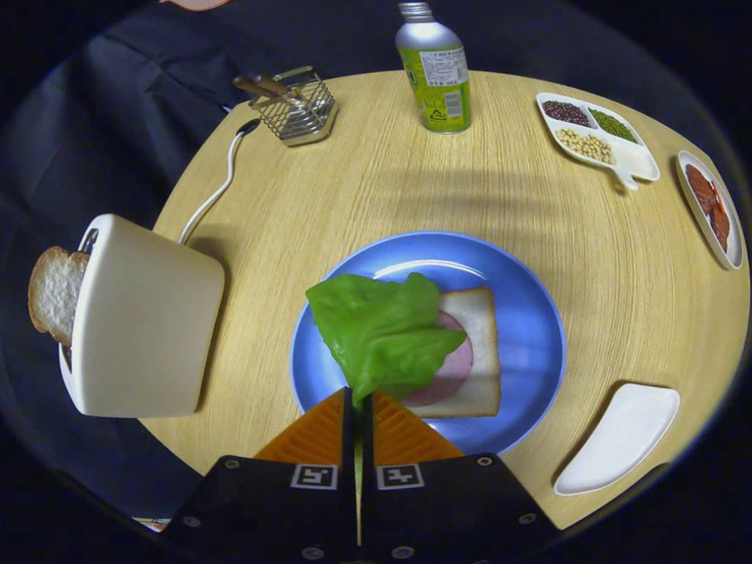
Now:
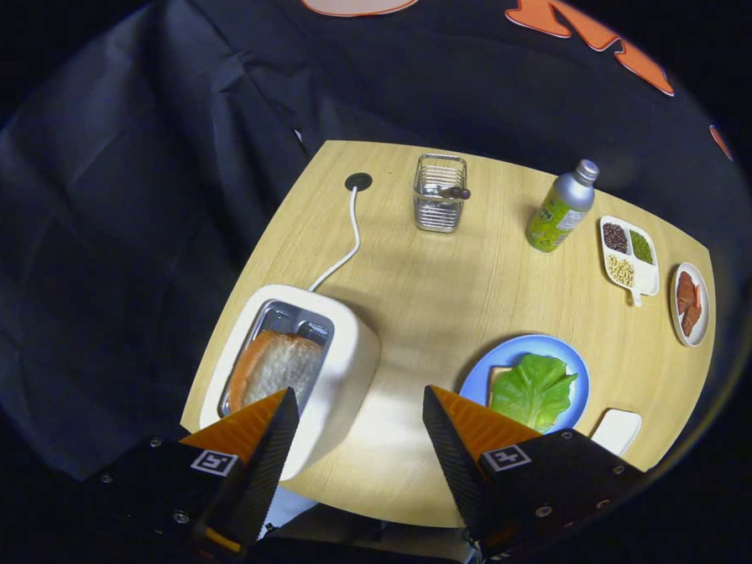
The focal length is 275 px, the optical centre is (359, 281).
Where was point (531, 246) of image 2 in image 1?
[428, 130]
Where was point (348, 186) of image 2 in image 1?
[238, 134]
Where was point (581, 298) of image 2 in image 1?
[521, 179]
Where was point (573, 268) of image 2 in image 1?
[502, 147]
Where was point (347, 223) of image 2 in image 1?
[229, 165]
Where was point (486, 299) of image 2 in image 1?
[356, 200]
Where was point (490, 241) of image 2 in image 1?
[370, 137]
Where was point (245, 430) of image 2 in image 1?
on the gripper
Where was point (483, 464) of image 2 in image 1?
on the gripper
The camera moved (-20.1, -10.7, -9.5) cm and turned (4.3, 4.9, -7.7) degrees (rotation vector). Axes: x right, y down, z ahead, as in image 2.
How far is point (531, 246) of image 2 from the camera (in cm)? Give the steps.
Same point in image 1: (428, 130)
Lens distortion: too large to triangulate
Estimated depth: about 39.1 cm
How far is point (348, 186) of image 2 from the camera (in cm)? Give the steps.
Same point in image 1: (238, 134)
Lens distortion: too large to triangulate
Estimated depth: about 52.1 cm
